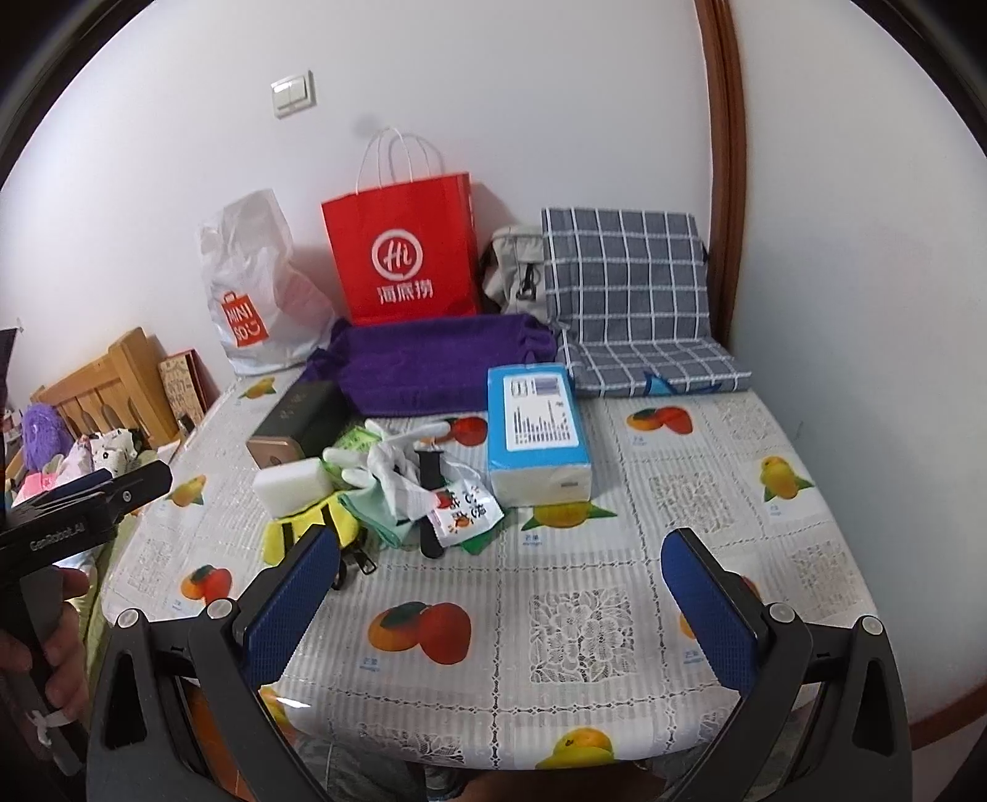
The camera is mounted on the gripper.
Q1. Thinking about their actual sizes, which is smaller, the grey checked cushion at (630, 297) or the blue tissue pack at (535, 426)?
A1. the blue tissue pack

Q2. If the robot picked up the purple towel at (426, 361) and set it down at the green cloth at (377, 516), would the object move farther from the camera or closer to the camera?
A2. closer

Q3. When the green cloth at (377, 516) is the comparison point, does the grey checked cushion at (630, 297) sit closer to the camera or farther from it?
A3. farther

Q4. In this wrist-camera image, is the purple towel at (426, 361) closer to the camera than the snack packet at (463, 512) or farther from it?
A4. farther

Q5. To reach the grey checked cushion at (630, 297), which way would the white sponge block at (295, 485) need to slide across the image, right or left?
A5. right

